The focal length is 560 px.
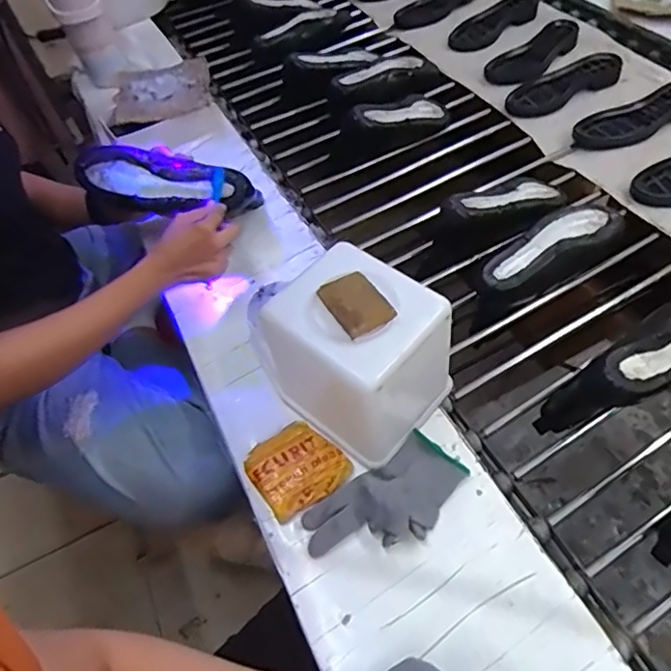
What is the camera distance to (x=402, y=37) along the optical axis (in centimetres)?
125.3

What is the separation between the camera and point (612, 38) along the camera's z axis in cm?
114.9

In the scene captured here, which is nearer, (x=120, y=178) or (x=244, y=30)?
(x=120, y=178)

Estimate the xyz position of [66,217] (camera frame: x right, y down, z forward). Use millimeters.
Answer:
(-445, -196, 942)

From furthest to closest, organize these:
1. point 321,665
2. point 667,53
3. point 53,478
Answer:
point 667,53 → point 53,478 → point 321,665

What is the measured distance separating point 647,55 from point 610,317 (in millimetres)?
721

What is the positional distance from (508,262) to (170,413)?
47.5 centimetres

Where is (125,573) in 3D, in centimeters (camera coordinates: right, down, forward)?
(-49.0, 55.8, 136.9)

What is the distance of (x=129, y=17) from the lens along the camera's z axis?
120.7 cm

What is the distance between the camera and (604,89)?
101.6 centimetres

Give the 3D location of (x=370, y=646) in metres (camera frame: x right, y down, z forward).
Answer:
(0.032, 0.277, 0.515)

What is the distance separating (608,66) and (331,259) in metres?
0.812

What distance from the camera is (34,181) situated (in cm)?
87.8

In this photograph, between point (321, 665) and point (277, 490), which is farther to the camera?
point (277, 490)

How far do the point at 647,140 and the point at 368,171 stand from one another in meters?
0.481

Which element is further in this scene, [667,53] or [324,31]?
[324,31]

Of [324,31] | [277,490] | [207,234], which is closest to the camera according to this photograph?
[277,490]

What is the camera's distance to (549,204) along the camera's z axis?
0.819 metres

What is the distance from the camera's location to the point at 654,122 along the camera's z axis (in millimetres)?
937

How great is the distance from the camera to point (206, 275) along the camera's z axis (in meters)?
0.733

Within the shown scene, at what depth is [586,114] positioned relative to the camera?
3.246ft

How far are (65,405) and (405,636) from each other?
50.7 cm

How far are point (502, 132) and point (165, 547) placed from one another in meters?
1.162
